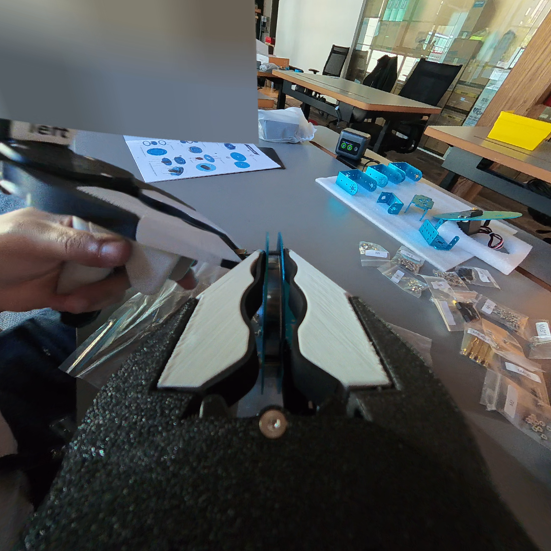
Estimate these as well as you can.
What is the depth value of the spot at pixel (25, 508) (cm)? -> 20.5 cm
Which object lies further away from the lens, the spot at pixel (400, 159) or the spot at pixel (550, 422)? -> The spot at pixel (400, 159)
Which is nearer to us in this shot, the spot at pixel (208, 173) or the spot at pixel (281, 397)? -> The spot at pixel (281, 397)
Of the two, the spot at pixel (417, 73) and the spot at pixel (212, 181), which one is farther back? -> The spot at pixel (417, 73)
The spot at pixel (550, 422) is how far from the spot at pixel (417, 73) (cm)? -> 301.1 cm
